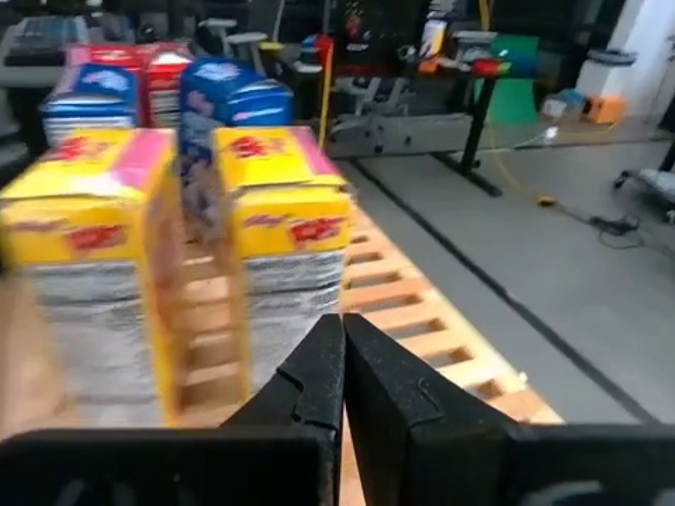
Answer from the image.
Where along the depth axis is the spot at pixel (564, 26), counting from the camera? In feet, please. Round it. 15 ft
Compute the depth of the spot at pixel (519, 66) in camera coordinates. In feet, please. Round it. 10 ft
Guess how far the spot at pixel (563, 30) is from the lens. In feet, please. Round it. 15 ft
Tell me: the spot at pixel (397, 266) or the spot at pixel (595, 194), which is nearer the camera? the spot at pixel (397, 266)
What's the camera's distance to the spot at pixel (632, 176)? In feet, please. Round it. 11 ft
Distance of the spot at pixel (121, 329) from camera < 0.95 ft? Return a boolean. true
